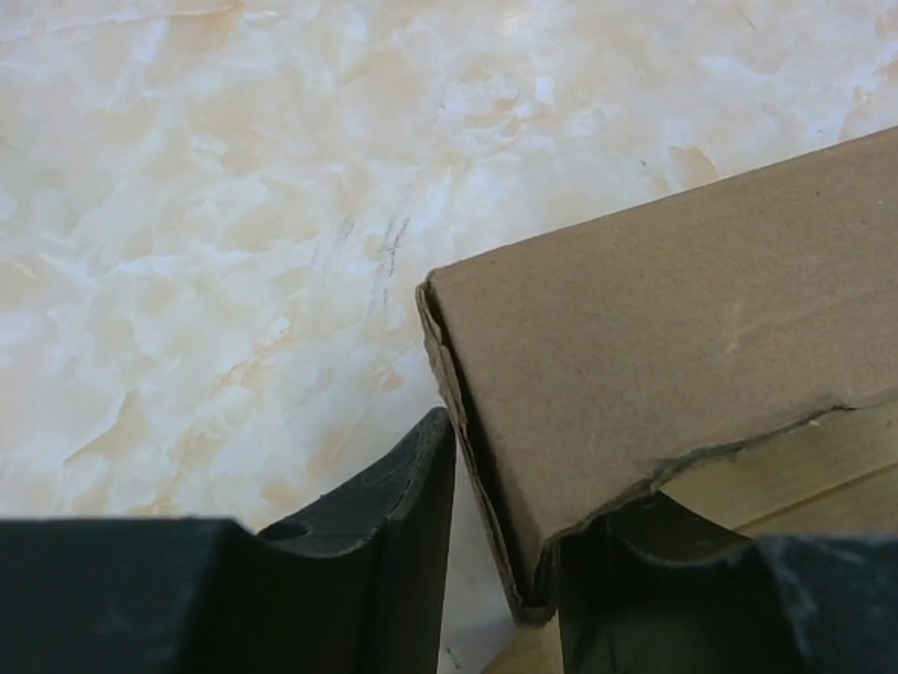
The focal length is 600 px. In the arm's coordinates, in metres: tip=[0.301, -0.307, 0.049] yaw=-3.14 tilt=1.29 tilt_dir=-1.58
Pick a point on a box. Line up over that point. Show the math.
Box: at (636, 350)
Where the gripper would land: (498, 419)
Error right in the picture ≈ 0.020 m
Error up in the picture ≈ -0.007 m, ignoring height (the point only appears above the landing spot because of the viewpoint)
Picture right, in the arm's axes = (cos(yaw), sin(yaw)) = (cos(-3.14), sin(-3.14)) = (-1.000, -0.002)
Picture up, in the arm's axes = (-sin(yaw), cos(yaw)) = (0.002, -1.000)
Move = error right × picture right + error up × picture up = 0.020 × (-1.000, -0.002) + (-0.007) × (0.002, -1.000) = (-0.020, 0.007) m
New position = tip + move = (0.301, -0.307) + (-0.020, 0.007) = (0.281, -0.300) m
Length of the move = √((-0.020)² + 0.007²) = 0.021 m
Already lined up (within 0.02 m)? 0.021 ≥ 0.02, so no
